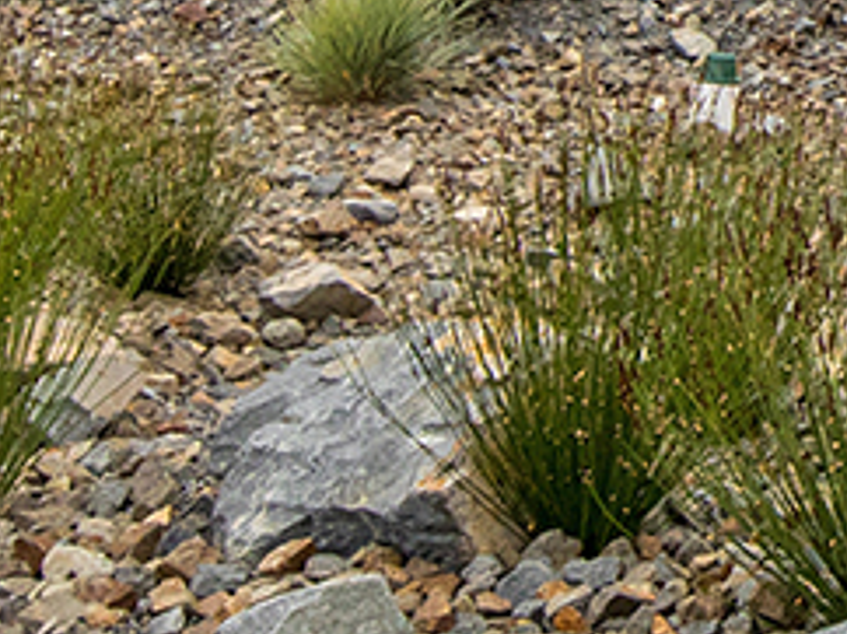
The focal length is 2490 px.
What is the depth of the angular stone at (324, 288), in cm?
621.5
